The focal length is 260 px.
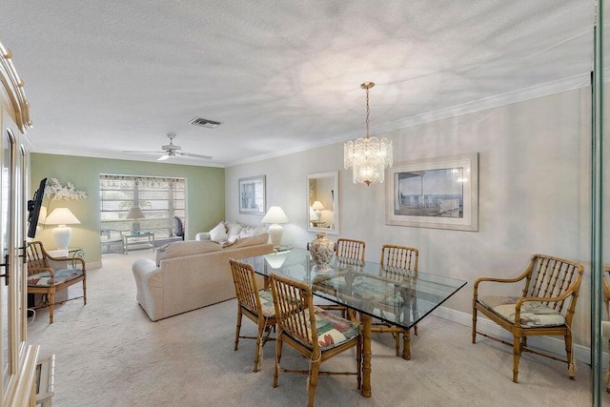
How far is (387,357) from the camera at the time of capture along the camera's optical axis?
2266mm

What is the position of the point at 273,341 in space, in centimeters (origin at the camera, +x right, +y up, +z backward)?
(-31, -135, -254)

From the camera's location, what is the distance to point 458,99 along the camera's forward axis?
2.67 metres

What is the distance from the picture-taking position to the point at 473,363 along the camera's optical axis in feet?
7.15

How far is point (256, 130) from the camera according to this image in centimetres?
379

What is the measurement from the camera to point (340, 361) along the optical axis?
87.9 inches

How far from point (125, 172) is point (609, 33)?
709cm

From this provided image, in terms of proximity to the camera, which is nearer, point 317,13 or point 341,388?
point 317,13

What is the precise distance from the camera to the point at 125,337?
2.61m

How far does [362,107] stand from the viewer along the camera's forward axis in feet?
9.47

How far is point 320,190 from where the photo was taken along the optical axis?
4500 mm

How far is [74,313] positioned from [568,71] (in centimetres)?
557

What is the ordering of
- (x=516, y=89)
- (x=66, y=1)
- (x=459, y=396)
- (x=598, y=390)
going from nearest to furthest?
1. (x=598, y=390)
2. (x=66, y=1)
3. (x=459, y=396)
4. (x=516, y=89)

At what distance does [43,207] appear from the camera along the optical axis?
498 cm

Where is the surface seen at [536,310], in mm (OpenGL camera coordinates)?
(1893, -874, -2137)

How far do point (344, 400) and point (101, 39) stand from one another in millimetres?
2834

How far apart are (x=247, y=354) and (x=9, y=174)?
2.06 meters

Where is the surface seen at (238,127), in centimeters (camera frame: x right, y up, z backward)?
(-92, 106, -363)

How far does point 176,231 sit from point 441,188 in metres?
6.72

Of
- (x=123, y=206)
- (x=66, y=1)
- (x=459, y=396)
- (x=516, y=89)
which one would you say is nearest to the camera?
(x=66, y=1)

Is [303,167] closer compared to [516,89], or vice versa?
[516,89]

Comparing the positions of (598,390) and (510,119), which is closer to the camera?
(598,390)

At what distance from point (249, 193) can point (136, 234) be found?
3.28 metres
